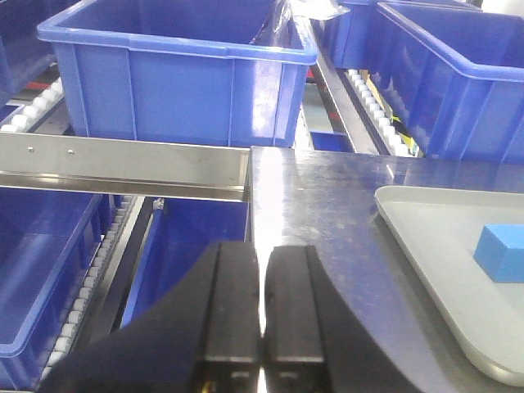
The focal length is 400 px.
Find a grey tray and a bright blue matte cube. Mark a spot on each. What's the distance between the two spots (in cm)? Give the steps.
Grey tray: pixel (435, 224), depth ≈ 41.0 cm
Bright blue matte cube: pixel (499, 253), depth ≈ 32.5 cm
Difference across the image ≈ 1.8 cm
Depth difference = 41.0 − 32.5 = 8.5 cm
Straight-line distance = √(difference across the image² + depth difference²) = √(1.8² + 8.5²) = 8.7 cm
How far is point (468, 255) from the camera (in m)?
0.365
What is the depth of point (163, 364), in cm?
6.4
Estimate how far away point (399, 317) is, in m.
0.296
